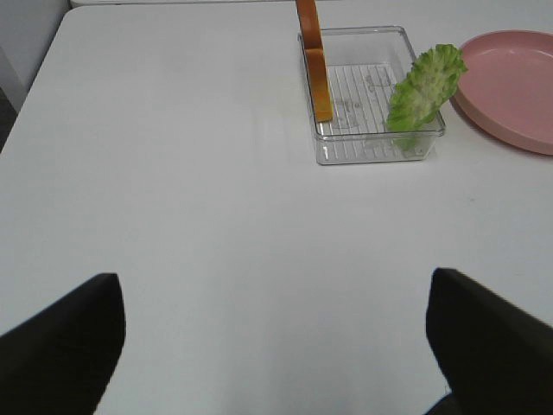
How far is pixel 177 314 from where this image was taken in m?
0.364

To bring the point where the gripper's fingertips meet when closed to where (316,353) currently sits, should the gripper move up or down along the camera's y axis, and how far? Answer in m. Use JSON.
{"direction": "down", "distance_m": 0.100}

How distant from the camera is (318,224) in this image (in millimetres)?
421

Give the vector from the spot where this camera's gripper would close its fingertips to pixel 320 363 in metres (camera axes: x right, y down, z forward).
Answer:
(0.036, 0.107, 0.218)

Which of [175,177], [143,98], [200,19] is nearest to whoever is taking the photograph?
[175,177]

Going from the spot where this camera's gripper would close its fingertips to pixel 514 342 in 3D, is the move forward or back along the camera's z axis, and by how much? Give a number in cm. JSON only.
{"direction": "back", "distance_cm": 3.8}

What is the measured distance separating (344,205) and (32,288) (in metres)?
0.298

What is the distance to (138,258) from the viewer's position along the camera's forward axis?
397 millimetres

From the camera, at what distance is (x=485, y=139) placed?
1.621 feet

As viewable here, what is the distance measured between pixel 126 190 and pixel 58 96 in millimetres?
187

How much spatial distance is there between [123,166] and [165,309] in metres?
0.176

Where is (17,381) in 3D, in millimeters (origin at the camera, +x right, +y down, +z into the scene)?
(-44, 33, 73)

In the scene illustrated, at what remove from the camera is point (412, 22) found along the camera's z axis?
2.106 ft

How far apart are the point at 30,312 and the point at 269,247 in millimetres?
211

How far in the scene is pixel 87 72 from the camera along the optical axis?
1.853ft

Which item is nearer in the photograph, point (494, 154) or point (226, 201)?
point (226, 201)

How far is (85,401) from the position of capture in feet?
0.322

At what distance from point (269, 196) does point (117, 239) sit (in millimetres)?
154

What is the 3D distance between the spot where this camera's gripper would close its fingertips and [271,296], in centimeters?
26.1

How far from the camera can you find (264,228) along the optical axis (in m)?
0.417

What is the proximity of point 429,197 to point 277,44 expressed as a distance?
31.1cm

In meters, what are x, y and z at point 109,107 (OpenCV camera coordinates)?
(-0.202, -0.098, 0.523)

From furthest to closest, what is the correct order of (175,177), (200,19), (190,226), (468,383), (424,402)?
1. (200,19)
2. (175,177)
3. (190,226)
4. (424,402)
5. (468,383)

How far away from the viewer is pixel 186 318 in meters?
0.362

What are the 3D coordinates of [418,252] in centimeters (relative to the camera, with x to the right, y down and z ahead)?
(13.5, 6.0, 40.1)

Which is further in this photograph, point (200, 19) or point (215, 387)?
point (200, 19)
